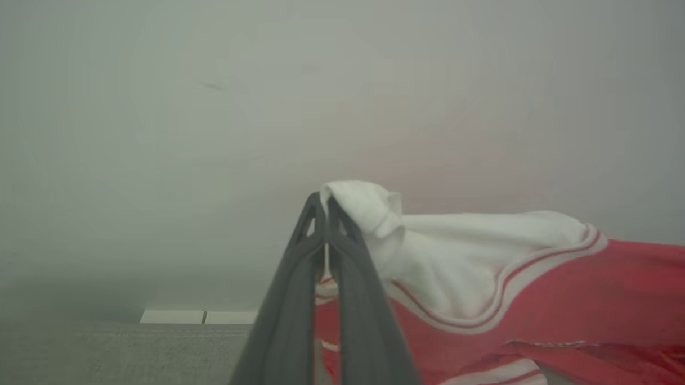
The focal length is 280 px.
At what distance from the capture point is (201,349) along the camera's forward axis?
0.21 meters

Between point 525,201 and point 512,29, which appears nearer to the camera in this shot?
point 512,29

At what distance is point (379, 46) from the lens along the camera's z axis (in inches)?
8.61

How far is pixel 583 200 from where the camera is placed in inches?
12.72

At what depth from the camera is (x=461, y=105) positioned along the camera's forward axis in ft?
0.82

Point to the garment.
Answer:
(483, 262)

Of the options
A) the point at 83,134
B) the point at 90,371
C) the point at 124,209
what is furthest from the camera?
the point at 124,209

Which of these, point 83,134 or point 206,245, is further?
point 206,245

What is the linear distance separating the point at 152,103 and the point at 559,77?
366 millimetres

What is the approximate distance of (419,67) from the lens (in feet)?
0.75

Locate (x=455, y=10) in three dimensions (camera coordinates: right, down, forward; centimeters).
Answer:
(8.6, -14.0, 20.5)

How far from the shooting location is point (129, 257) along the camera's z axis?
0.34 m

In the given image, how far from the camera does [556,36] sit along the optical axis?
0.712 ft

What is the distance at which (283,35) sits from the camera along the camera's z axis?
212 millimetres

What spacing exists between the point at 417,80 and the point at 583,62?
14.5 cm

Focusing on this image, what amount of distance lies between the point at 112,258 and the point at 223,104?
0.840 feet

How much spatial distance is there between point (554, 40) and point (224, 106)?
0.29 m

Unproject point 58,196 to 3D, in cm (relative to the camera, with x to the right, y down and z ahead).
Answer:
(-30.8, 0.5, 28.0)
